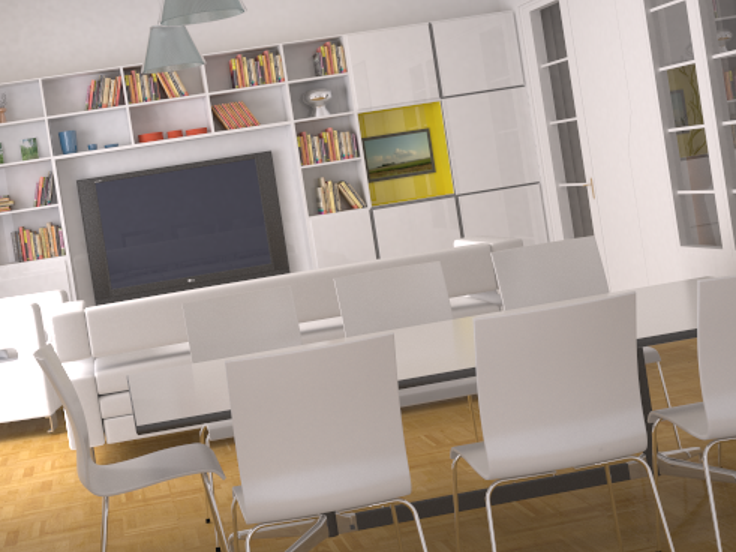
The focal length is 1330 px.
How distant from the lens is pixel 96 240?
35.8ft

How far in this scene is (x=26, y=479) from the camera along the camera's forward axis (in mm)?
7049

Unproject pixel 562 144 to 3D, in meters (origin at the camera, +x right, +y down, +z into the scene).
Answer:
(1.62, -1.10, 11.23)

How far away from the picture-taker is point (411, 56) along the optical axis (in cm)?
1115

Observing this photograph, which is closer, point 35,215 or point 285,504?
point 285,504

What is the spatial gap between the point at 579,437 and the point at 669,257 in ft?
18.1

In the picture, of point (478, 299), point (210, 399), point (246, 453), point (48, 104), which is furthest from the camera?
point (48, 104)

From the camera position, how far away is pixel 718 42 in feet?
26.4

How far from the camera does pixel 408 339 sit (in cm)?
500

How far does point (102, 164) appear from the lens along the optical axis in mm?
10972

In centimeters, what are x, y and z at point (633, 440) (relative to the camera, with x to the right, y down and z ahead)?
(75, 47, 392)

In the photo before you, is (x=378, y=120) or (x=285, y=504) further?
(x=378, y=120)

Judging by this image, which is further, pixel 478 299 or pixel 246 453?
pixel 478 299

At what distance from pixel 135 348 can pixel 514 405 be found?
11.9 feet

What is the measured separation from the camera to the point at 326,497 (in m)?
3.72

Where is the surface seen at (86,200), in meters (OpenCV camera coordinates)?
(-2.34, -0.63, 10.88)

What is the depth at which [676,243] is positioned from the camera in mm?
9021

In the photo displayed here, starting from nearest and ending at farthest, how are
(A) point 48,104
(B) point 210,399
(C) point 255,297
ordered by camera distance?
(B) point 210,399 → (C) point 255,297 → (A) point 48,104

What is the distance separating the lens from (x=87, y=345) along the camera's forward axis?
700 centimetres

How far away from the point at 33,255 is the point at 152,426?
7.02 m

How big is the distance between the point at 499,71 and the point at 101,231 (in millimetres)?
3622

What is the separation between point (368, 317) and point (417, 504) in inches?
45.1

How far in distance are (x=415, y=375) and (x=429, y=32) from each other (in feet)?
24.3
